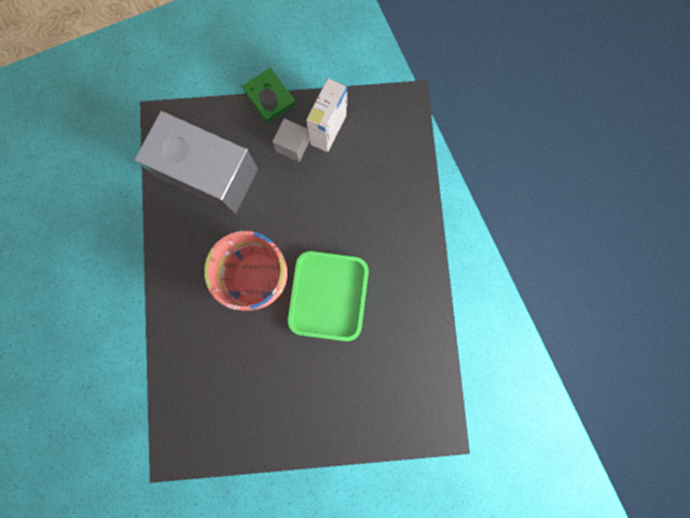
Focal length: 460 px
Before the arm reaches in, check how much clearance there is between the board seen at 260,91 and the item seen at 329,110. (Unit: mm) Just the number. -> 47
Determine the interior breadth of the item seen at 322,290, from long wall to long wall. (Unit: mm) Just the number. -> 90
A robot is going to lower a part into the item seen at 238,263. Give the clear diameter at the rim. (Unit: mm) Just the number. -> 88
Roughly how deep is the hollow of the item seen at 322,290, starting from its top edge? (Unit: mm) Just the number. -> 12
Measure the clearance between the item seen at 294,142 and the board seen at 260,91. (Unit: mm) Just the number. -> 25
